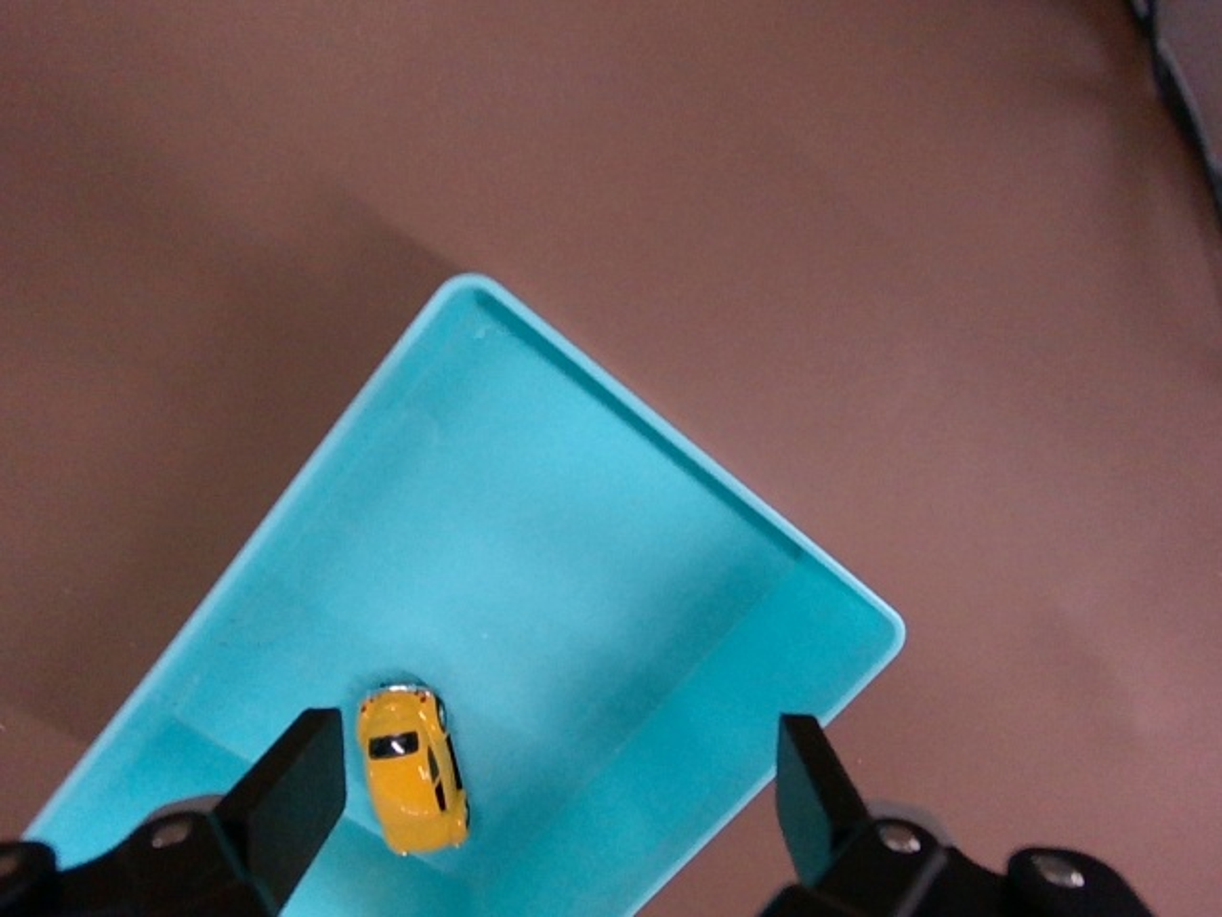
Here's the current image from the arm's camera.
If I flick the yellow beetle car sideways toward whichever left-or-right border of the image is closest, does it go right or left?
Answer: Left
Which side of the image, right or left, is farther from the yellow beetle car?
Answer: Right
